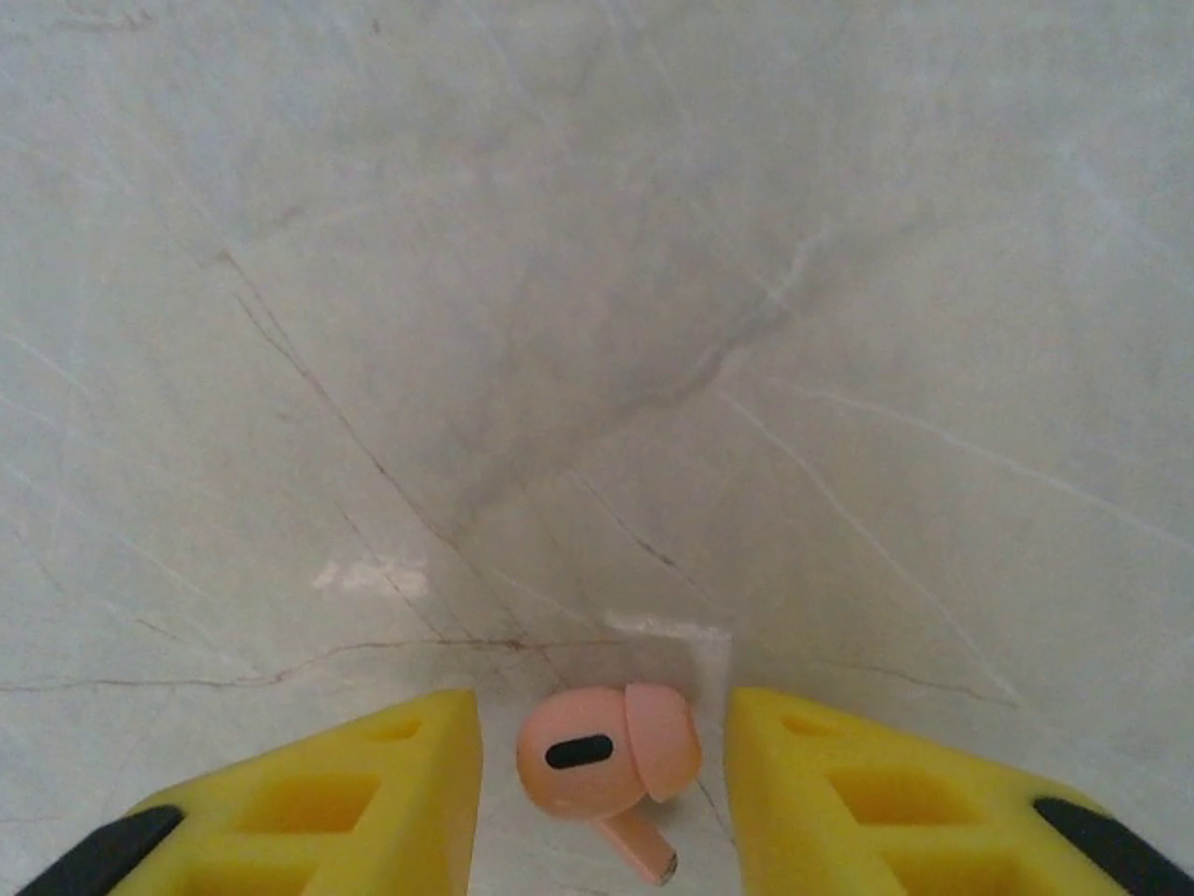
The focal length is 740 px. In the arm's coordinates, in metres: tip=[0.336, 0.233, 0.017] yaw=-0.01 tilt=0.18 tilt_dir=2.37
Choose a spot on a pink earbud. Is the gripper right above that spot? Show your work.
Pink earbud: at (599, 747)
Going straight down, the gripper lands at: (600, 727)
Error right in the picture ≈ 0.001 m
Error up in the picture ≈ 0.001 m
Picture right, in the arm's axes = (cos(yaw), sin(yaw)) = (cos(-0.01), sin(-0.01)) = (1.000, -0.010)
Picture up, in the arm's axes = (-sin(yaw), cos(yaw)) = (0.010, 1.000)
Move = error right · picture right + error up · picture up = 0.001 · (1.000, -0.010) + 0.001 · (0.010, 1.000) = (0.001, 0.001) m
Goal = tip + move = (0.336, 0.233) + (0.001, 0.001) = (0.337, 0.234) m
Distance to move = √(0.001² + 0.001²) = 0.001 m
Lined up (within 0.02 m)? 0.001 < 0.02, so yes
